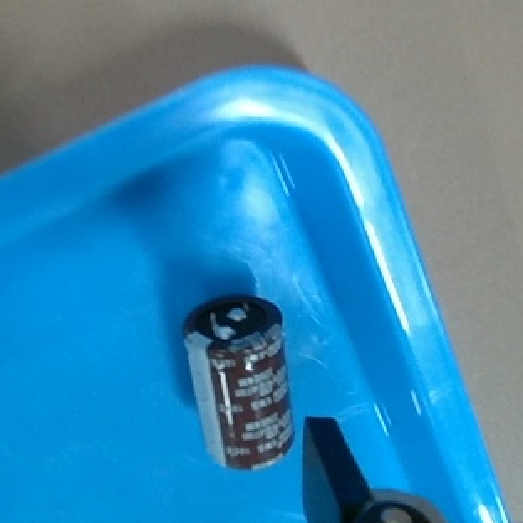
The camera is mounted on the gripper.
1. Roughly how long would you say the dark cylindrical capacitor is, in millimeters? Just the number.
54
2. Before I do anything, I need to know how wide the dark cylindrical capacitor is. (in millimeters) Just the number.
28
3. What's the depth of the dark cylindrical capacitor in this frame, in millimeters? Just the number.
192
